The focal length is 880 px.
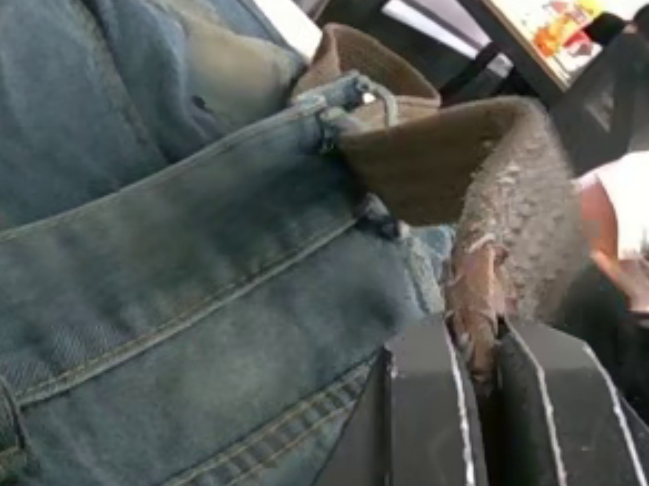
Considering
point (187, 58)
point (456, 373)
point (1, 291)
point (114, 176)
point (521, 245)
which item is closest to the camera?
point (456, 373)

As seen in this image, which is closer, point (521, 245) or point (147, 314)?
point (521, 245)

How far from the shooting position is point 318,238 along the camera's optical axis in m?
0.304

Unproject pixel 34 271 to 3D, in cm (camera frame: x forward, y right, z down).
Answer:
(22.9, -7.3, 0.8)

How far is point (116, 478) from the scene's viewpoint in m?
0.200

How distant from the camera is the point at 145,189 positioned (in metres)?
0.262

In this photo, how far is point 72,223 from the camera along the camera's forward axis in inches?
9.79

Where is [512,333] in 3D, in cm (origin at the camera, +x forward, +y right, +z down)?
(8.9, 1.9, 0.9)

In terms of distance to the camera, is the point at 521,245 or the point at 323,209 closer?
the point at 521,245

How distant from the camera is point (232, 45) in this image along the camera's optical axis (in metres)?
0.465

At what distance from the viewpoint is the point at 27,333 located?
0.213 meters

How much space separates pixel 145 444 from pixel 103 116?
0.137m

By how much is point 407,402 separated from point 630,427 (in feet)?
0.062

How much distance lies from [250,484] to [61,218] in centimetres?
9.0

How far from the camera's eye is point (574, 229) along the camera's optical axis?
0.126 metres

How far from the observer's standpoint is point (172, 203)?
26.6cm

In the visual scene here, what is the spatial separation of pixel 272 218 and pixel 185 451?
0.095 metres

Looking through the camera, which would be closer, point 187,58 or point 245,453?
point 245,453

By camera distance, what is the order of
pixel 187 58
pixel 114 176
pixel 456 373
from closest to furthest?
1. pixel 456 373
2. pixel 114 176
3. pixel 187 58

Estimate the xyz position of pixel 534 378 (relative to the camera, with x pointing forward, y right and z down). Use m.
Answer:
(0.077, 0.019, 0.012)

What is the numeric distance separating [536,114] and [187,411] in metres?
0.131

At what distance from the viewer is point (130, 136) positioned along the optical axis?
314 mm

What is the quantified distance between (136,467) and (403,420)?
148 millimetres
